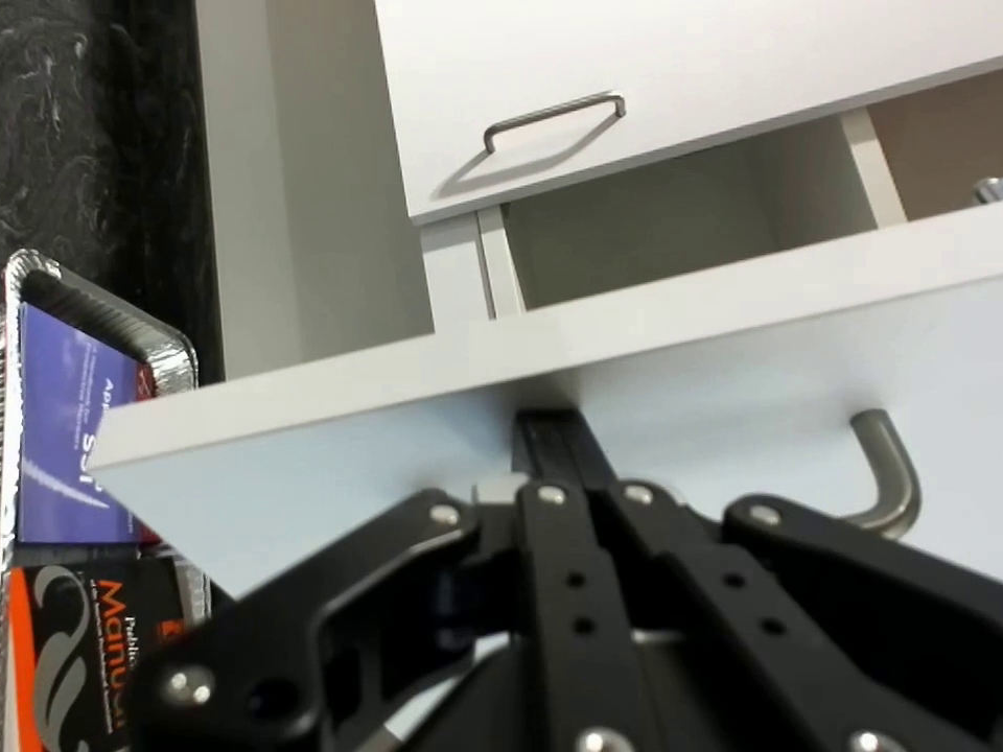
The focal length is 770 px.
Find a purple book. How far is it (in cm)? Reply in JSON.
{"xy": [84, 379], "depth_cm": 83.8}
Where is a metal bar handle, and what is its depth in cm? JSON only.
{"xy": [604, 97], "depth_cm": 57.0}
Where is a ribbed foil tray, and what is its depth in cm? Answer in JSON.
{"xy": [42, 285], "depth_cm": 80.0}
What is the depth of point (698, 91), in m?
0.570
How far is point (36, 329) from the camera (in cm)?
75.1
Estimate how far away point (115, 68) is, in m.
1.142
